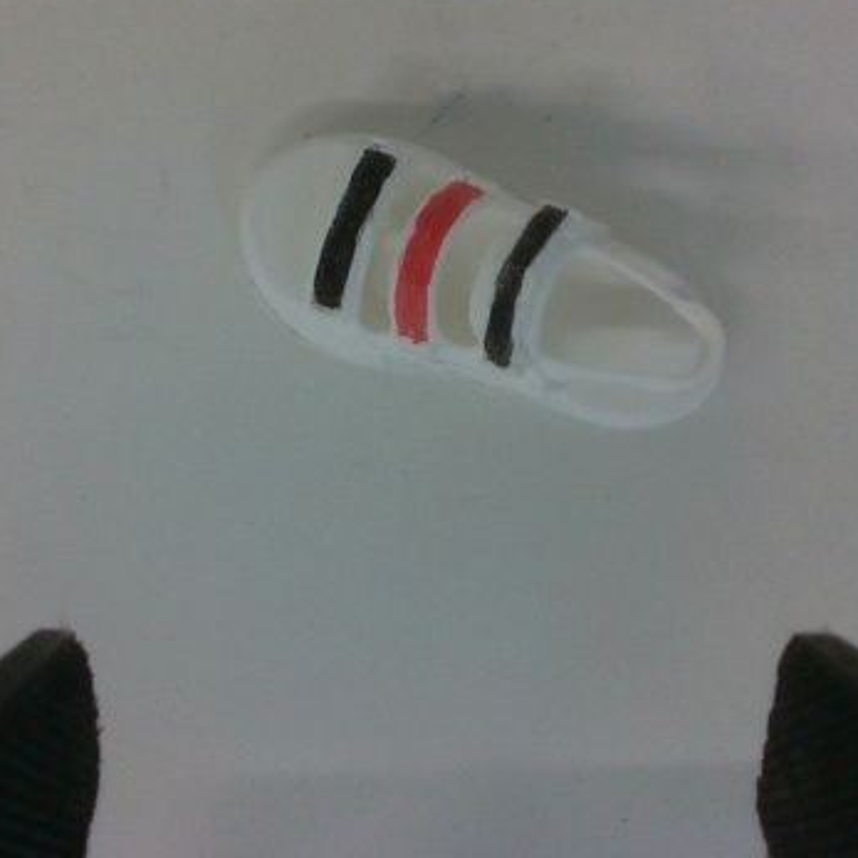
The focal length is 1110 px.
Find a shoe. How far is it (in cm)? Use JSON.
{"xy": [473, 275], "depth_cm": 25.6}
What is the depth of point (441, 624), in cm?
30.9
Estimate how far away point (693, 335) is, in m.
0.275
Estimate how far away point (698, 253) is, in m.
0.307
